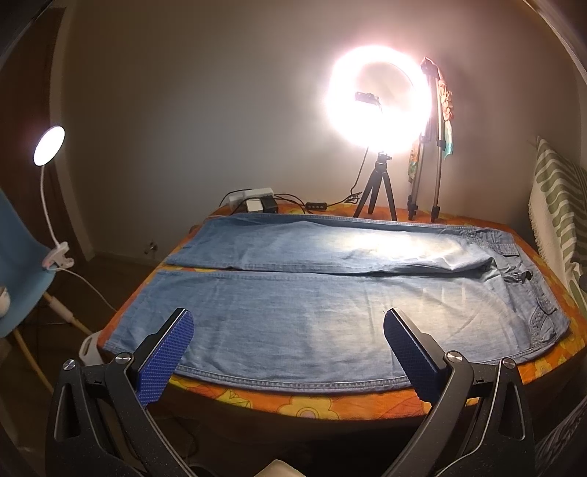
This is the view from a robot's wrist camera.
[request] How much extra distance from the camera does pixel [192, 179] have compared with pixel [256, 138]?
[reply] 11.9 cm
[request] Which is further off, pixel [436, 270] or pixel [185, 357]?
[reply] pixel [436, 270]
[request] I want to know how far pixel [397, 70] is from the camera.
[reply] 46.2 cm
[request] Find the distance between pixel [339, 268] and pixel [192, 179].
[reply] 66.4 cm
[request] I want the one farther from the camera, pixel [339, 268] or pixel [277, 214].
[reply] pixel [277, 214]
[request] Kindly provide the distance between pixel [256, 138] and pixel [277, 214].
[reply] 27.1 cm
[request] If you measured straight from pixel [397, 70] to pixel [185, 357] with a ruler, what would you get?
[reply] 84.5 cm
